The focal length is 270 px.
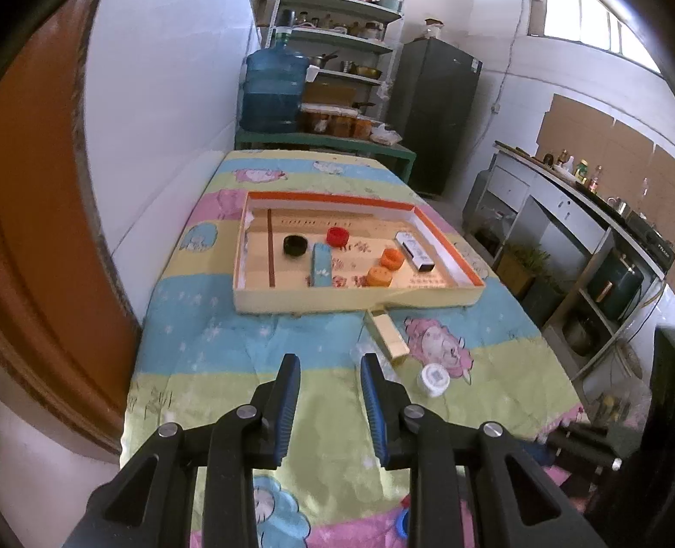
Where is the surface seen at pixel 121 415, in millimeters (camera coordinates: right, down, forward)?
(-190, 120, 147)

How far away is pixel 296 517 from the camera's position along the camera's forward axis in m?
0.114

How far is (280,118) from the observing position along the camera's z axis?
0.952 metres

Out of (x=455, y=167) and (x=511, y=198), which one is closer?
(x=511, y=198)

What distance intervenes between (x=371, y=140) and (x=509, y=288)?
1.067m

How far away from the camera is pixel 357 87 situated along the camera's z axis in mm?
1900

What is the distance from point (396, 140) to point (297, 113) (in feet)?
1.564

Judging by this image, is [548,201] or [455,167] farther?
[455,167]

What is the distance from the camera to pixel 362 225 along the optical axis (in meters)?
0.420

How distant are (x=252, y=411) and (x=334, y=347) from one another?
0.159 meters

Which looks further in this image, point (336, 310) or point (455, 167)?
point (455, 167)

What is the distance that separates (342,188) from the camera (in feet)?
1.815

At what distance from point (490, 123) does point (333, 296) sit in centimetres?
244.1

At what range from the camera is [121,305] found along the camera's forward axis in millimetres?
175

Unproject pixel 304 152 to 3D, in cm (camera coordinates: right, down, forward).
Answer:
(-10.2, -39.1, 77.7)

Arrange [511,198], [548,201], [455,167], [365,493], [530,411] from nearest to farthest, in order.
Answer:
[365,493] → [530,411] → [548,201] → [511,198] → [455,167]

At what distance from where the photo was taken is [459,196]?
7.402 feet

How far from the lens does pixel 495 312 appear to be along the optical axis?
32.0cm

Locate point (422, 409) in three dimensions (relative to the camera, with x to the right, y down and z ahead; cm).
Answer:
(2.9, 4.5, 7.7)

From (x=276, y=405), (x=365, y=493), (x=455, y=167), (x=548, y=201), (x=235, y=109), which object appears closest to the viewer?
(x=276, y=405)

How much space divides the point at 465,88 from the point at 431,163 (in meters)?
0.805

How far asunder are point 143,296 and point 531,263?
1569 mm

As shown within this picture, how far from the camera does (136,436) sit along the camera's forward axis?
12.4 centimetres
